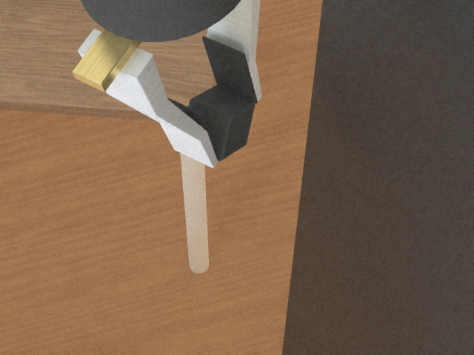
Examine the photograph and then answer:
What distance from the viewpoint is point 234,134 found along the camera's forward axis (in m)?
0.560

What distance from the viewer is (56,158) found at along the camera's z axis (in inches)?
69.50

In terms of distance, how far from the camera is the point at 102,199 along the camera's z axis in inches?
68.27

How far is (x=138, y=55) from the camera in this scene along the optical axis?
45.4 centimetres

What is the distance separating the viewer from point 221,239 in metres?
1.705

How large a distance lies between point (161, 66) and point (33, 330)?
20.46 inches

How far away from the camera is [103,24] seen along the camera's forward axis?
45.0cm

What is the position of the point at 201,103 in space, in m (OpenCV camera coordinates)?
(-0.017, -0.035, 0.554)

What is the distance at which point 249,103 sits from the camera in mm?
564

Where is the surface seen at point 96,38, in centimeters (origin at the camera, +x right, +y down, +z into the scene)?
(-5.5, -5.5, 46.1)

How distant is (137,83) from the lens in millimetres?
454

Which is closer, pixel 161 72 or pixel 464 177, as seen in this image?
pixel 464 177

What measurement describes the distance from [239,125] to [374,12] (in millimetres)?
157

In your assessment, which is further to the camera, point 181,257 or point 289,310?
point 181,257

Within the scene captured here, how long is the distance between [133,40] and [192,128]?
0.246 feet

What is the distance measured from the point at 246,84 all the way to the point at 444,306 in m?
0.177

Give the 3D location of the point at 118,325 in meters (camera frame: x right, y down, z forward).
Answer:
(-0.166, 0.206, 1.644)

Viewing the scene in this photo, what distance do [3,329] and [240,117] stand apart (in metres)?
1.156

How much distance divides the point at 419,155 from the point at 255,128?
4.552ft

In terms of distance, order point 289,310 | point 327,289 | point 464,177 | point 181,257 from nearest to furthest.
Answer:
point 464,177 → point 327,289 → point 289,310 → point 181,257

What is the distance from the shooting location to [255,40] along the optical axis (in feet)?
1.762

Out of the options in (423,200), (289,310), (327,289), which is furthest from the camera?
(289,310)

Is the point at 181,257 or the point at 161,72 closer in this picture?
the point at 161,72
